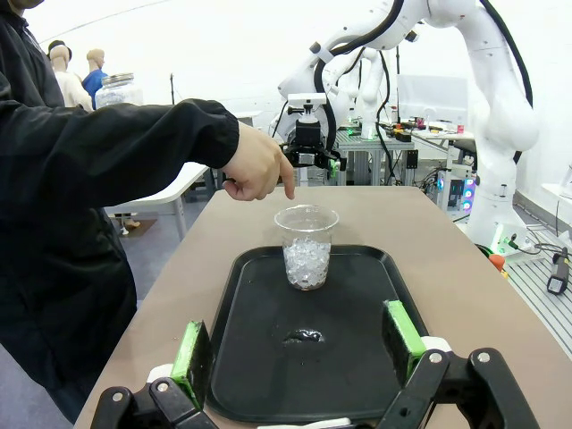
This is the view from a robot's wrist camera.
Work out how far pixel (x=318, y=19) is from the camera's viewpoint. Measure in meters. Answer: 3.4
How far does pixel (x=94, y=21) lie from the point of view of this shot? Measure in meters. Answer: 3.4
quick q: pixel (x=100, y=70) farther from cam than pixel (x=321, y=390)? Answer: Yes
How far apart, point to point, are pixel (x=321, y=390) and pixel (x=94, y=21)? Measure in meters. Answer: 5.2
